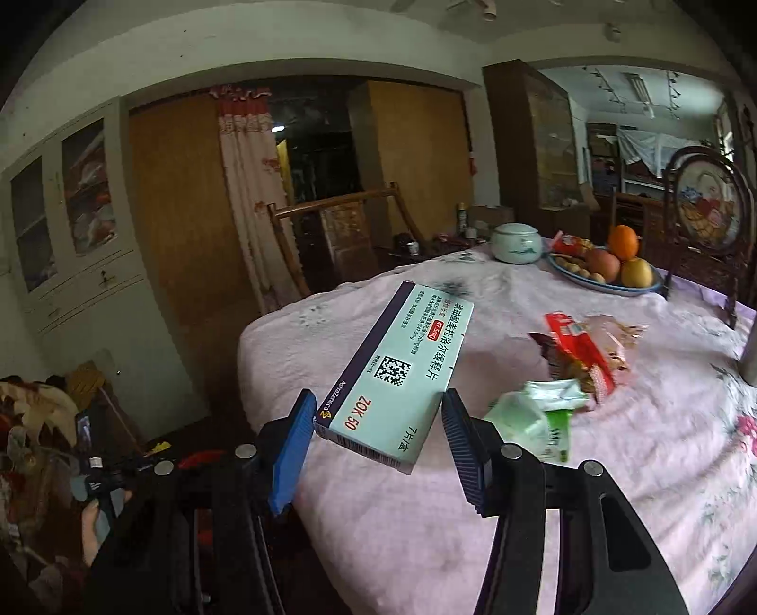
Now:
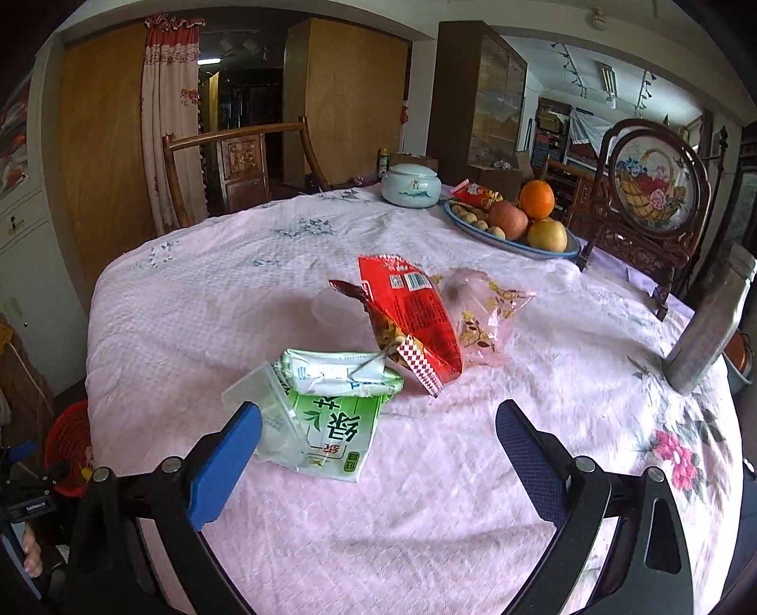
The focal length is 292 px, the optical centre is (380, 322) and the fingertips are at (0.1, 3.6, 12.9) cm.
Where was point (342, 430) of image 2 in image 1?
[550, 438]
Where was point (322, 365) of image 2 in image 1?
[544, 391]
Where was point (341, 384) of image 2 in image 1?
[559, 402]
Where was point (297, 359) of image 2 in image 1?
[533, 387]
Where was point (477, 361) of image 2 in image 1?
[617, 382]
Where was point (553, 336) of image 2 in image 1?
[657, 357]
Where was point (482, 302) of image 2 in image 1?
[616, 338]
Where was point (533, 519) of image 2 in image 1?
[669, 484]
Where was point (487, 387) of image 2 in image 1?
[623, 401]
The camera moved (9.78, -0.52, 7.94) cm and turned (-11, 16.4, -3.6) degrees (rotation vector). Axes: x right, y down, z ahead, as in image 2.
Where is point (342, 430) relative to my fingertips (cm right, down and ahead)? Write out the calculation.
Match in image 1: (550, 438)
Lens distortion: too large to triangulate
Depth by eye ~ 17.5 cm
Right of the camera ~ -2.4 cm
Down from the camera ~ 6.8 cm
From the fingertips = (right, down, depth) - fingertips = (-2.4, 6.8, 17.5) - (0.1, 3.6, 12.9) = (-2.5, 3.2, 4.6) cm
Between the fingers? no
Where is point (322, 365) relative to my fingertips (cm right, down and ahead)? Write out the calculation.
Match in image 1: (544, 391)
Lens distortion: too large to triangulate
Depth by eye ~ 15.2 cm
Right of the camera = (x - centre x) * depth / focal length = (322 - 380) * 15.2 / 292 = -3.0 cm
Down from the camera = (y - centre y) * depth / focal length = (365 - 322) * 15.2 / 292 = 2.2 cm
From the fingertips = (right, down, depth) - fingertips = (-3.0, 2.2, 15.2) - (0.1, 3.6, 12.9) = (-3.1, -1.4, 2.3) cm
Between the fingers? no
